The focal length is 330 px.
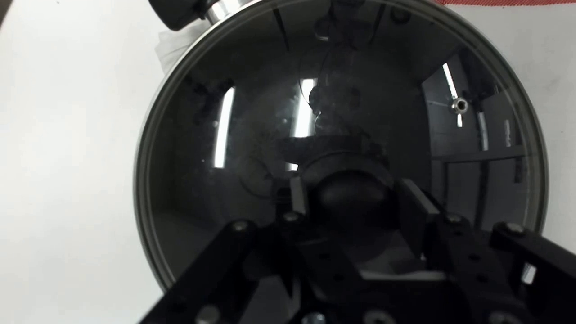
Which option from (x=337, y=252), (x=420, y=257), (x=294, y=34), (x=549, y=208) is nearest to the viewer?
(x=337, y=252)

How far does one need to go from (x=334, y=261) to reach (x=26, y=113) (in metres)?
0.362

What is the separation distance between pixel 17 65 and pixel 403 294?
0.393 meters

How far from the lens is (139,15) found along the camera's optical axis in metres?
0.308

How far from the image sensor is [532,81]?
0.966 ft

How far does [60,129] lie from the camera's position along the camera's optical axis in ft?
1.064

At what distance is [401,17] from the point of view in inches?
7.96

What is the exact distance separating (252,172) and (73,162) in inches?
8.46

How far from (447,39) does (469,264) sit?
157 mm

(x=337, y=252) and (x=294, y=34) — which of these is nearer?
(x=337, y=252)

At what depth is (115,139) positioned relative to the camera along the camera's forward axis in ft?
1.062

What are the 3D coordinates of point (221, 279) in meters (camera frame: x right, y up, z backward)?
(-0.019, -0.032, -0.092)

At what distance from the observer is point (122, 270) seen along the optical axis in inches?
13.32

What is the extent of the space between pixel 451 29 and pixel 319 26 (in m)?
0.080

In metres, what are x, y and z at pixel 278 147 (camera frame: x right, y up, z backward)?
(-0.007, 0.011, -0.223)

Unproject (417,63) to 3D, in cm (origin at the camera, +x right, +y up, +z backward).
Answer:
(8.5, 6.6, -21.8)

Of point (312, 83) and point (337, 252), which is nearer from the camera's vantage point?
point (337, 252)

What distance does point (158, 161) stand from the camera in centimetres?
21.5

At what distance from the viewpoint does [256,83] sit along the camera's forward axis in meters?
0.224

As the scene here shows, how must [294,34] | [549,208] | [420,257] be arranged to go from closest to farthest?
[420,257], [294,34], [549,208]

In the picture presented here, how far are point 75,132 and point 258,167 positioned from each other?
0.216m

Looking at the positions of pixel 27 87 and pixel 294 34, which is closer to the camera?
pixel 294 34

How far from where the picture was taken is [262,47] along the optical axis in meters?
0.216
